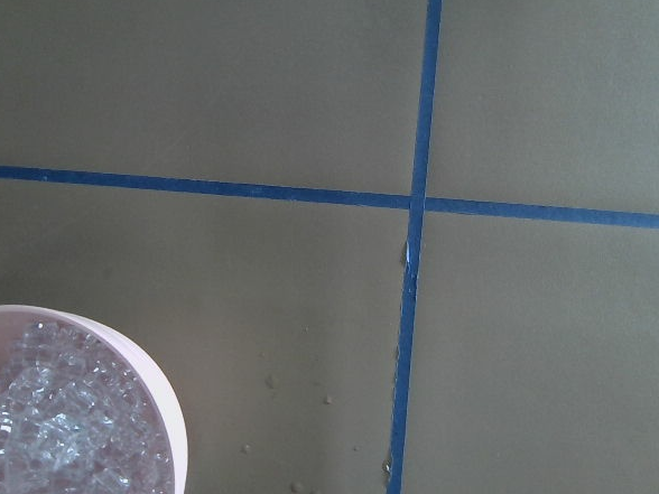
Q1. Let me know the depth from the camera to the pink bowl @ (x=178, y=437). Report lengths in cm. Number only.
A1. 31.4

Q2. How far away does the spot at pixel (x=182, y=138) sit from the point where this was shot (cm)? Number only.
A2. 40.0

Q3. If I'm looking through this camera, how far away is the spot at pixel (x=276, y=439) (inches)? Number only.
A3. 15.2

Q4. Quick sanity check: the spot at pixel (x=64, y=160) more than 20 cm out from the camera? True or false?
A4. True

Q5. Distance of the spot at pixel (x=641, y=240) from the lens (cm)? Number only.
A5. 37.1

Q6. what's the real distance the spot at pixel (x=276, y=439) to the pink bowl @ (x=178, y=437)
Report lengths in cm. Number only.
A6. 9.4

